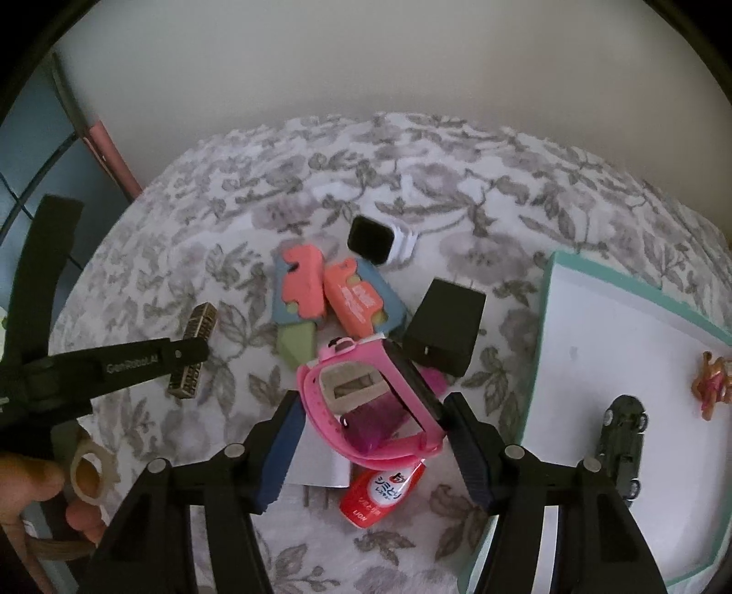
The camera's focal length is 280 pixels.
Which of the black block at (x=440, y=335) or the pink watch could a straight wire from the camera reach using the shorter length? the pink watch
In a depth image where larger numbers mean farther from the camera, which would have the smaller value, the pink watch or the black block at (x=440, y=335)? the pink watch
